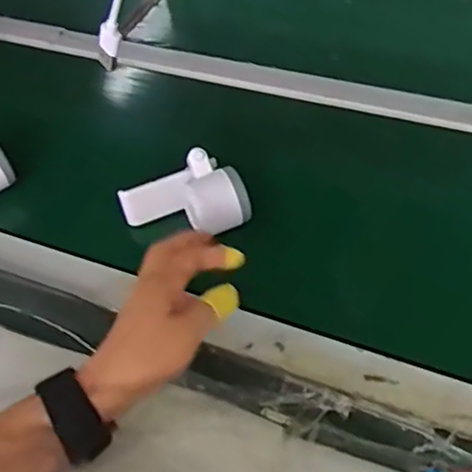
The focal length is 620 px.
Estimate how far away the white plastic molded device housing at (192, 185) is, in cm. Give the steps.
Edge pixels: (117, 194), (247, 194)
Real size ≈ 13.0 cm
Size in pixels = 247 − 117 = 130 px
Distance from the camera = focal length × real size / size in pixels = 620 × 13.0 / 130 = 62.0 cm
